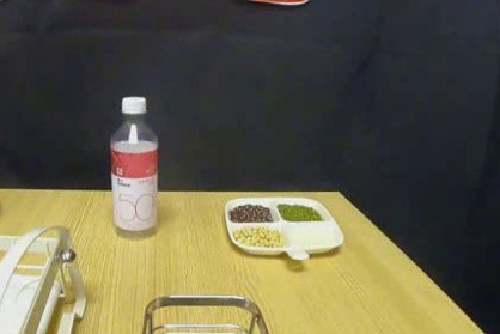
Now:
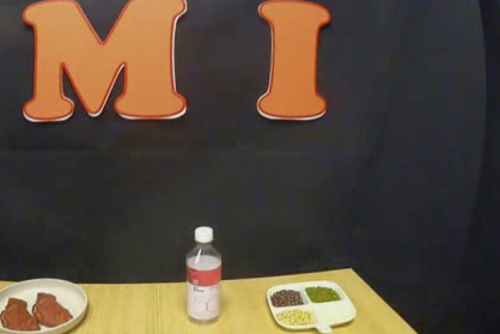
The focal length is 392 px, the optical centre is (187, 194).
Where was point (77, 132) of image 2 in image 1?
[15, 14]
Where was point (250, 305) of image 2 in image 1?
[201, 220]
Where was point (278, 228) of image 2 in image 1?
[247, 134]
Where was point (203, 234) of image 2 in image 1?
[134, 104]
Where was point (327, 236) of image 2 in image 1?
[311, 150]
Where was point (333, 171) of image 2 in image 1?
[318, 69]
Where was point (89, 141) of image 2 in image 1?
[28, 24]
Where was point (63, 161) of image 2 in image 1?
out of view
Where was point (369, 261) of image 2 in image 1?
[363, 184]
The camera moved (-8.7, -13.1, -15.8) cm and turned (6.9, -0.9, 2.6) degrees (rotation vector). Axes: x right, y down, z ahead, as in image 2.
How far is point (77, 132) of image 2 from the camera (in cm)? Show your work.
In image 1: (15, 14)
Lens distortion: too large to triangulate
Estimated depth: about 79.2 cm
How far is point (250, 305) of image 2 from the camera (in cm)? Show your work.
In image 1: (201, 220)
Lens distortion: too large to triangulate
Estimated depth: about 71.0 cm
